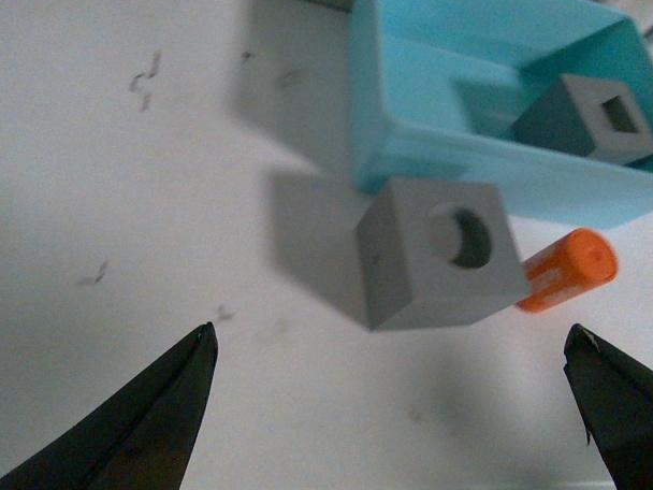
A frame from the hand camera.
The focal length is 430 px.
In which direction, left or right, would the cylinder @ 576,264 travel across the frame if it were brought toward the middle?
A) left
B) right
Answer:
A
If a person described the cube @ 440,263 as being to the left of the cylinder @ 576,264 here, did they make an error?
A) yes
B) no
Answer:
B
Which side of the image, right or left, is farther from the cube @ 440,263?
A) right
B) left
Answer:
B
